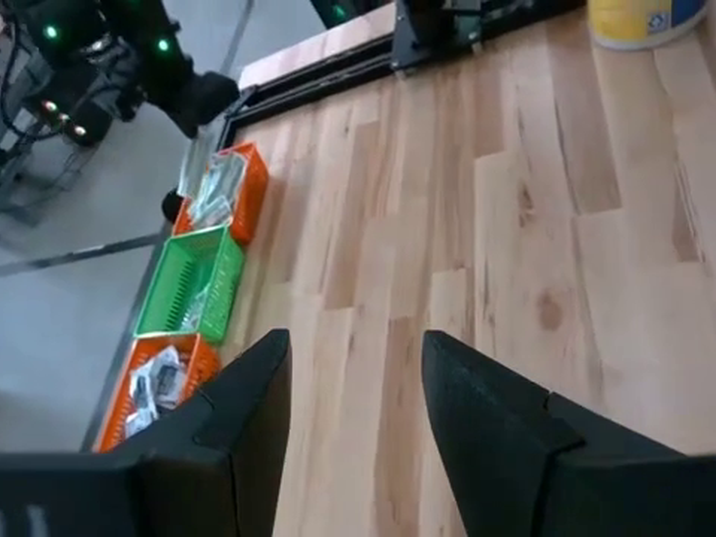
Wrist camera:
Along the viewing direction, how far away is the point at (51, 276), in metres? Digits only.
2.632

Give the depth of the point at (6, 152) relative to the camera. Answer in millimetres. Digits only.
3097

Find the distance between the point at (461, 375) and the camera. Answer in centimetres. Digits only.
8.4

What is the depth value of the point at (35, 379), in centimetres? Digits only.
221.2

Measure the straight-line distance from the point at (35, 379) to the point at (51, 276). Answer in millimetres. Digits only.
678

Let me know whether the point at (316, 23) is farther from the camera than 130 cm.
Yes.

